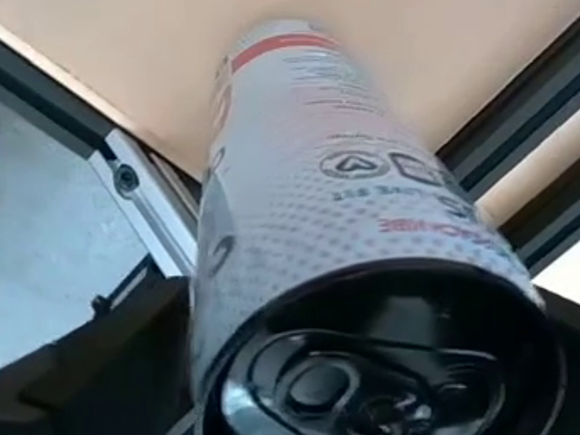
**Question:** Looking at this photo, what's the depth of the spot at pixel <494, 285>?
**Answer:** 76 mm

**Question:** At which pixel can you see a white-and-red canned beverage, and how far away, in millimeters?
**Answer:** <325, 171>, 96 mm

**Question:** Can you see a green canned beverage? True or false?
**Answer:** False

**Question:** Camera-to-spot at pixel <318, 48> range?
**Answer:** 162 mm

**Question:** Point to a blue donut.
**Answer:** This image doesn't seem to have a blue donut in it.

